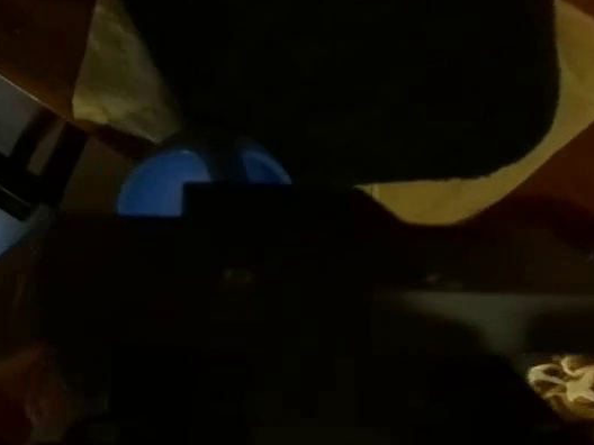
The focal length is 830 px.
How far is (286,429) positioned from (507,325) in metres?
0.040

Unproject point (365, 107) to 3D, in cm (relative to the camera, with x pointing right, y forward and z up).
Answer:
(2.6, 35.7, 4.7)

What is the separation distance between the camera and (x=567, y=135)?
1.232ft

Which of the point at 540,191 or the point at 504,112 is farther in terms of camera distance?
the point at 540,191

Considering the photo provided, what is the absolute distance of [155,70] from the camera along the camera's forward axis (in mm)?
376

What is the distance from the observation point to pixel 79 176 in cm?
178.0

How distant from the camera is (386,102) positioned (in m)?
0.356

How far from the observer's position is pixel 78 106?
41.6cm

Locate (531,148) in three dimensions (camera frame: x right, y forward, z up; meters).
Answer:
(0.094, 0.369, 0.029)

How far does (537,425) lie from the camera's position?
0.446ft

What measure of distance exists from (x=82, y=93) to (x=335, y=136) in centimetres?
13.1

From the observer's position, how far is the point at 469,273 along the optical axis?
147 millimetres

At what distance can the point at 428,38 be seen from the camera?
0.336m

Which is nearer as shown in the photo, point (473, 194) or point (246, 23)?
point (246, 23)

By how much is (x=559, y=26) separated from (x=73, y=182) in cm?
154.6

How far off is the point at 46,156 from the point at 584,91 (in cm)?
158.3

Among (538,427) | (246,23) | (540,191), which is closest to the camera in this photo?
(538,427)
